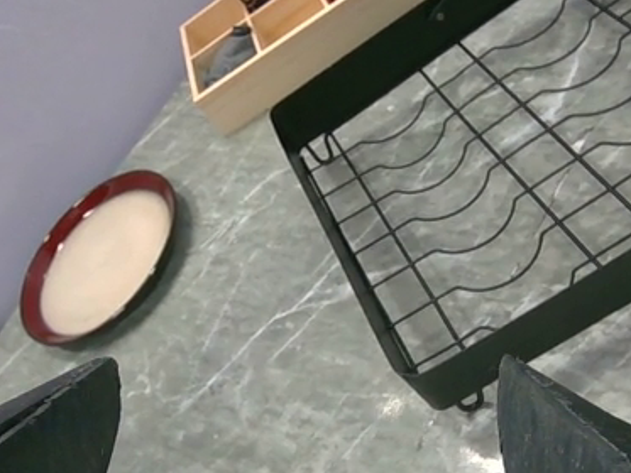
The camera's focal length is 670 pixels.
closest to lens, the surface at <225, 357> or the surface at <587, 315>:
The surface at <587, 315>.
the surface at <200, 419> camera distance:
19.7 inches.
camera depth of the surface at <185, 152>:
28.4 inches.
